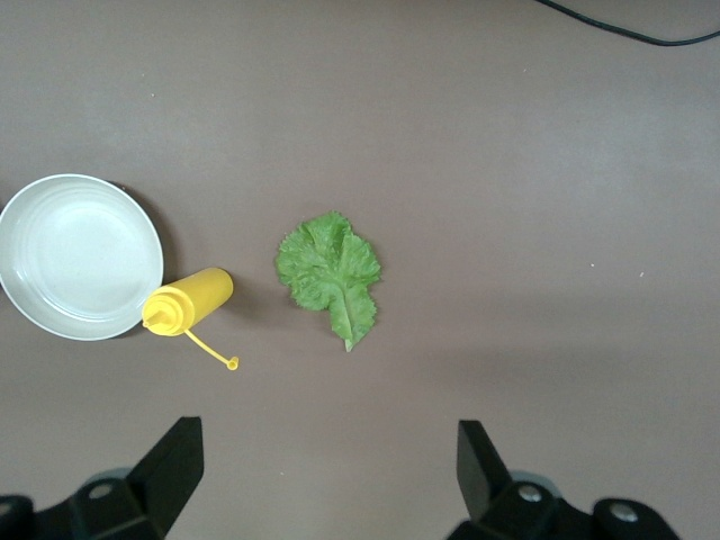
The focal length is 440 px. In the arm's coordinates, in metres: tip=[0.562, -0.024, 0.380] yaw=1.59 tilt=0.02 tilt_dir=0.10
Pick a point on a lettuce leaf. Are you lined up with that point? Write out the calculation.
Lettuce leaf: at (329, 267)
Spot straight below the gripper: (350, 280)
Offset right in the image ≈ -0.026 m
Offset up in the image ≈ 0.016 m
Image right, in the arm's axes = (cos(yaw), sin(yaw)) = (cos(1.59), sin(1.59)) = (-0.019, 1.000)
Image up, in the arm's axes = (-sin(yaw), cos(yaw)) = (-1.000, -0.019)
Move = offset right × image right + offset up × image up = -0.026 × (-0.019, 1.000) + 0.016 × (-1.000, -0.019) = (-0.016, -0.026) m
Target = tip + move = (0.562, -0.024) + (-0.016, -0.026) = (0.546, -0.050) m
Length of the move = √((-0.016)² + (-0.026)²) = 0.031 m
Lined up (within 0.02 m)? 0.031 ≥ 0.02, so no
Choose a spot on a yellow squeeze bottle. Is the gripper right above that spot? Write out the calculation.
Yellow squeeze bottle: at (183, 303)
Spot straight below the gripper: (350, 280)
Offset right in the image ≈ -0.152 m
Offset up in the image ≈ 0.000 m
Image right, in the arm's axes = (cos(yaw), sin(yaw)) = (cos(1.59), sin(1.59)) = (-0.019, 1.000)
Image up, in the arm's axes = (-sin(yaw), cos(yaw)) = (-1.000, -0.019)
Move = offset right × image right + offset up × image up = -0.152 × (-0.019, 1.000) + 0.000 × (-1.000, -0.019) = (0.003, -0.152) m
Target = tip + move = (0.562, -0.024) + (0.003, -0.152) = (0.565, -0.176) m
Length of the move = √(0.003² + (-0.152)²) = 0.152 m
Lined up (within 0.02 m)? 0.152 ≥ 0.02, so no
